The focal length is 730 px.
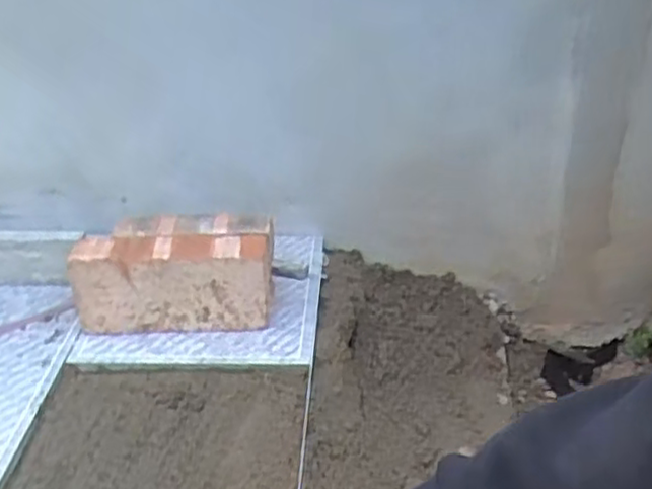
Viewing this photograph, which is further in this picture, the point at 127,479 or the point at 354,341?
the point at 354,341

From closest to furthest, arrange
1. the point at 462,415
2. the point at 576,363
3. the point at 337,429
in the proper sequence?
the point at 337,429
the point at 462,415
the point at 576,363

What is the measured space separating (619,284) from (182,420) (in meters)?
0.700

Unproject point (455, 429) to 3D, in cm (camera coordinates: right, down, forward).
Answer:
(16.6, 23.6, 91.9)

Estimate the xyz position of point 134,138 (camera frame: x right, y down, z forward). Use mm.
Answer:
(-272, -151, 1046)

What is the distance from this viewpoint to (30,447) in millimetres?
785

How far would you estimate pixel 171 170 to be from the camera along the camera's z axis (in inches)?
43.75

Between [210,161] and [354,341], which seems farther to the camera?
[210,161]

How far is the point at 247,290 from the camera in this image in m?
0.879

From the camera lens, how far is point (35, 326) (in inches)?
36.88

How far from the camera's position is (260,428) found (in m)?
0.794

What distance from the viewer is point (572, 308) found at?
113.5 centimetres

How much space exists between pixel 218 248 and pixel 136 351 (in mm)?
162

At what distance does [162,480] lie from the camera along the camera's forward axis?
29.14 inches

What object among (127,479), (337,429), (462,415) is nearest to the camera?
(127,479)

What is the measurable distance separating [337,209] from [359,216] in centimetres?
4.8

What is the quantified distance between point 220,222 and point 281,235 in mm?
180

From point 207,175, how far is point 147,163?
0.089 m

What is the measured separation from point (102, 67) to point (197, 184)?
256mm

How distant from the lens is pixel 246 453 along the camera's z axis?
2.506ft

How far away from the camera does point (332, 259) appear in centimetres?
103.2

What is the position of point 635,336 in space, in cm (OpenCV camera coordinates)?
(47.8, 14.2, 110.1)

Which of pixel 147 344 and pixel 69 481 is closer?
pixel 69 481
